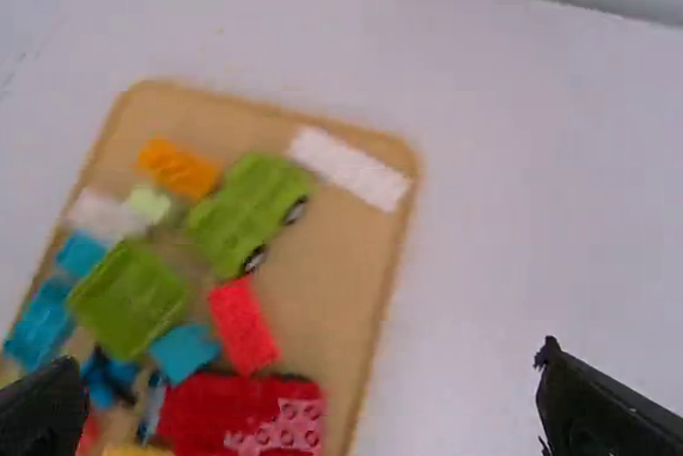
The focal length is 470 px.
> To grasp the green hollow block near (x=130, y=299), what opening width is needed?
roughly 2.7 in
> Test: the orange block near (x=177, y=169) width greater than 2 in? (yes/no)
no
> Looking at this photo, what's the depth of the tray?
About 13.9 in.
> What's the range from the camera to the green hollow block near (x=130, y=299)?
Somewhere near 12.9 in.
